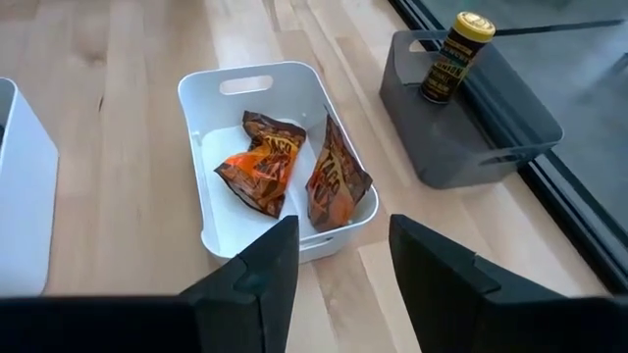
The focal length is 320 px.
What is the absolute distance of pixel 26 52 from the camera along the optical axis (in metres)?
0.410

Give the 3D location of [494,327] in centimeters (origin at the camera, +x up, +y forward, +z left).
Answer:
(-2.6, 5.5, -3.2)

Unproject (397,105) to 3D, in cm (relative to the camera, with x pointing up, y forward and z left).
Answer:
(9.0, 40.4, -10.9)

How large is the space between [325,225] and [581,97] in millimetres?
2642

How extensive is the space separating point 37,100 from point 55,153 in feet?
0.327

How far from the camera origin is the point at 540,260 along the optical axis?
338mm

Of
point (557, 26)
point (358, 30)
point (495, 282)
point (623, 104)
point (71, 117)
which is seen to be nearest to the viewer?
point (495, 282)

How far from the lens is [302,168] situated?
36.2 centimetres

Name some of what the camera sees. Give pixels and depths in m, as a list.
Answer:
- sachets (338,186): 0.261 m

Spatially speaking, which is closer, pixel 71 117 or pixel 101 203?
pixel 101 203

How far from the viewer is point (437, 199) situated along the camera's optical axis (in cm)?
36.6

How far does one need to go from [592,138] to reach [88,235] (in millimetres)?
2524

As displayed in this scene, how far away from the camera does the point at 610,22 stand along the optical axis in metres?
2.800

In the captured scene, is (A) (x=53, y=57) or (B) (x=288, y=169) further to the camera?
(A) (x=53, y=57)

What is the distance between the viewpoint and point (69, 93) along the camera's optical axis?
38.4 centimetres

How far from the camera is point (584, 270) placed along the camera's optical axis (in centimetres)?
33.7

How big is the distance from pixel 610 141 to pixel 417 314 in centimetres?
257.5

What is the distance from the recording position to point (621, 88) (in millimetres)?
2240
